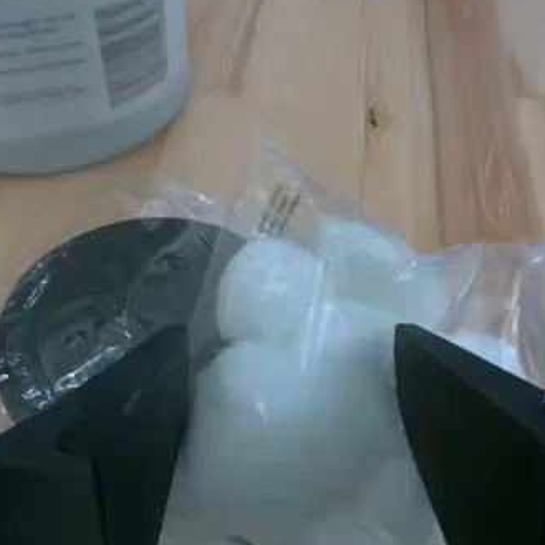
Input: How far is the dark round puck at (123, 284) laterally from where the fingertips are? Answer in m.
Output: left by 0.046
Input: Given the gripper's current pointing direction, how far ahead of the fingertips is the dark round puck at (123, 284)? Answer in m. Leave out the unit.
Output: 0.041
